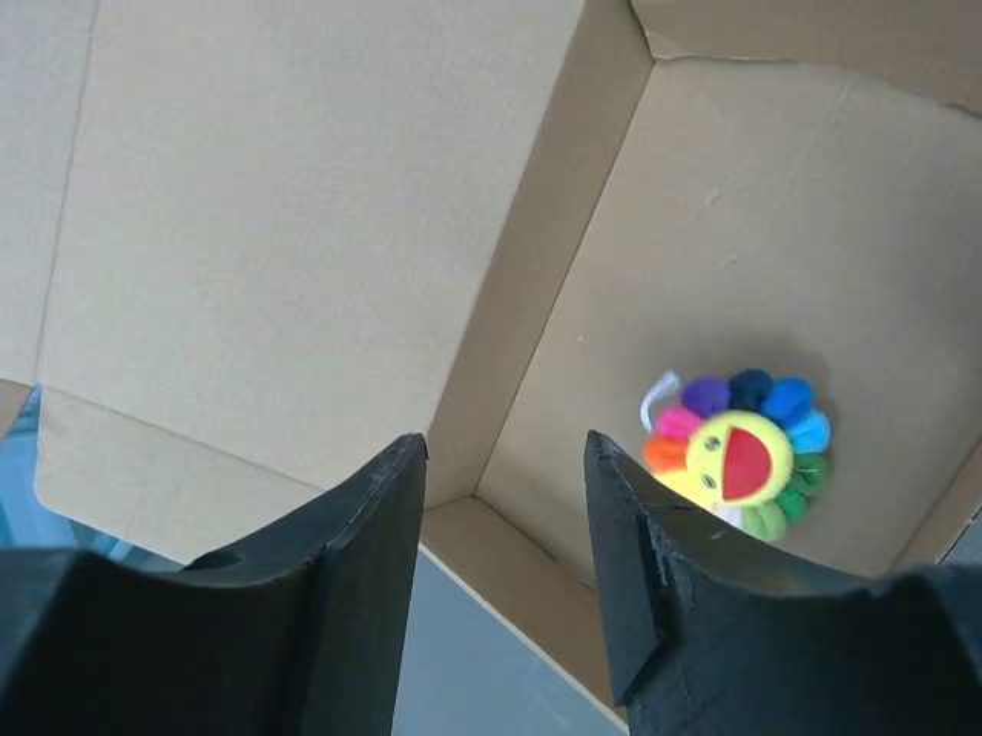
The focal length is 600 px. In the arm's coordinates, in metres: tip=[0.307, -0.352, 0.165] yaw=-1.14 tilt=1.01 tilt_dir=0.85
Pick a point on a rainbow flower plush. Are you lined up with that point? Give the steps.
Rainbow flower plush: pixel (738, 448)
Spot straight below the gripper: (659, 420)
Offset right in the picture ≈ 0.031 m
Offset up in the picture ≈ -0.010 m
Picture right, in the arm's axes = (cos(yaw), sin(yaw)) = (cos(-1.14), sin(-1.14)) = (0.418, -0.909)
Picture up, in the arm's axes = (-sin(yaw), cos(yaw)) = (0.909, 0.418)
Move = offset right × picture right + offset up × picture up = 0.031 × (0.418, -0.909) + (-0.010) × (0.909, 0.418) = (0.004, -0.032) m
New position = tip + move = (0.307, -0.352) + (0.004, -0.032) = (0.311, -0.384) m
Distance to move = √(0.004² + (-0.032)²) = 0.032 m
Lined up (within 0.02 m)? 0.032 ≥ 0.02, so no
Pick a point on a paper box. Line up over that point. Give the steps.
Paper box: pixel (359, 223)
Spot straight below the gripper: (659, 420)
Offset right in the picture ≈ -0.104 m
Offset up in the picture ≈ 0.082 m
Picture right, in the arm's axes = (cos(yaw), sin(yaw)) = (cos(-1.14), sin(-1.14)) = (0.418, -0.909)
Picture up, in the arm's axes = (-sin(yaw), cos(yaw)) = (0.909, 0.418)
Move = offset right × picture right + offset up × picture up = -0.104 × (0.418, -0.909) + 0.082 × (0.909, 0.418) = (0.031, 0.129) m
New position = tip + move = (0.307, -0.352) + (0.031, 0.129) = (0.338, -0.223) m
Distance to move = √(0.031² + 0.129²) = 0.133 m
Lined up to begin with (within 0.02 m)? 0.133 ≥ 0.02, so no
